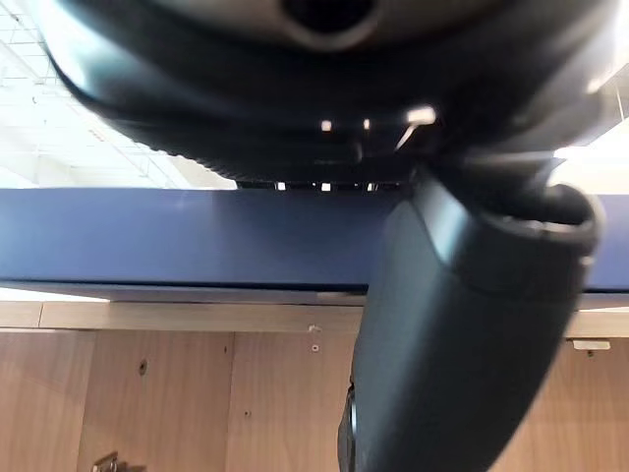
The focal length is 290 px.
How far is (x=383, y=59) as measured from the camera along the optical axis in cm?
4.2

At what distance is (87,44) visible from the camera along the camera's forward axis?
39 millimetres

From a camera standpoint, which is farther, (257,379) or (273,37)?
(257,379)

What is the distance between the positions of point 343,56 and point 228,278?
6.1 centimetres

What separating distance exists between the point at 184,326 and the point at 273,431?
0.313 metres

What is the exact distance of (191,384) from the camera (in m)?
0.290

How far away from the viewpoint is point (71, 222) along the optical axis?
8.8 centimetres

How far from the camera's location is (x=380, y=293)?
6.2 cm

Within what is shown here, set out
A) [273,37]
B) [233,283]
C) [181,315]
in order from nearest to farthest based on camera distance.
1. [273,37]
2. [233,283]
3. [181,315]

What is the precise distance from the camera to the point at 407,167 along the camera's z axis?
0.064m

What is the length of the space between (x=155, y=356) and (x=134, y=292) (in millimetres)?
162

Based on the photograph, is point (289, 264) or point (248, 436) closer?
point (289, 264)

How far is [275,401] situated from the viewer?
0.404 metres

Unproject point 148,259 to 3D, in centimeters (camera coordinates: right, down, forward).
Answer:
(-5.2, 0.2, 8.5)

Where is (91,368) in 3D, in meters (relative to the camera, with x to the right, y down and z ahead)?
(-0.132, 0.066, 0.164)

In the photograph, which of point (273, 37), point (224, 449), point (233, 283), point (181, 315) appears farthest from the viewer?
point (224, 449)

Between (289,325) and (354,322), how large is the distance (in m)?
0.034

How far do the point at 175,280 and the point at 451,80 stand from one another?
80 mm

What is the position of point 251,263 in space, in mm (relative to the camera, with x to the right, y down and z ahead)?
(-22, 4, 84)

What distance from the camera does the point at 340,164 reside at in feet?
0.214

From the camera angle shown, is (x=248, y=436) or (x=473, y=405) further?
(x=248, y=436)

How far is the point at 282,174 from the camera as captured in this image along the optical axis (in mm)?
71

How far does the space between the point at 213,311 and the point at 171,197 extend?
80 mm
